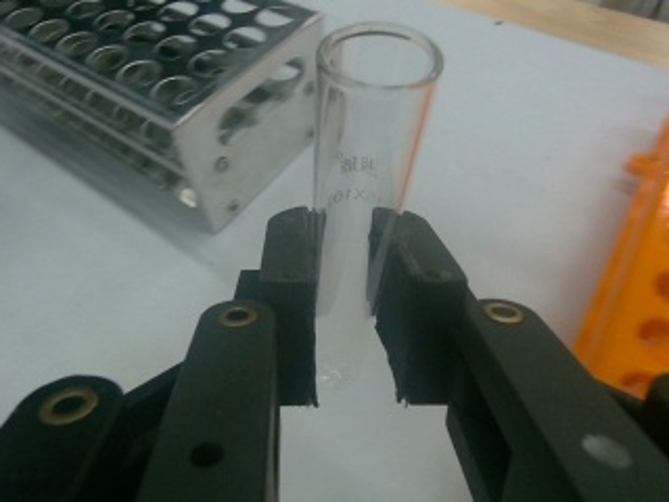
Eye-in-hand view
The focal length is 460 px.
The distance separating the test tube at <360, 178> and the surface at <208, 36> is roughly 18 centimetres.
The test tube at <360, 178> has a depth from the camera of 7 centimetres.
Between the surface at <611, 314> and the surface at <630, 170>, the nearer to the camera turns out to be the surface at <611, 314>.
The Euclidean distance from the surface at <36, 369> to the surface at <630, 170> measures 31 centimetres.
Looking at the surface at <233, 206> and the surface at <571, 44>, what sits nearer the lens is the surface at <233, 206>.
